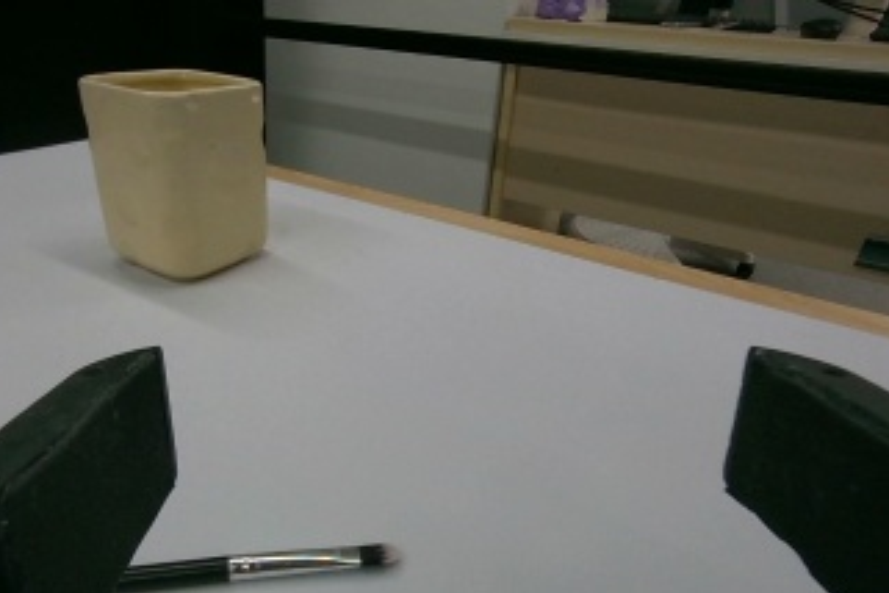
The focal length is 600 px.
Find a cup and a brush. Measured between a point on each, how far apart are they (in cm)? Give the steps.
Cup: at (178, 170), depth: about 32.4 cm
Brush: at (267, 566), depth: about 18.5 cm
Gap in the image plane: about 17.7 cm
Depth gap = 32.4 - 18.5 = 13.9 cm
Total distance = sqrt(gap in the image plane^2 + depth gap^2) = sqrt(17.7^2 + 13.9^2) = 22.5 cm
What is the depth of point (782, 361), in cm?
8.1
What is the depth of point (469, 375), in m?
0.290
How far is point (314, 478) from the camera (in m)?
0.223
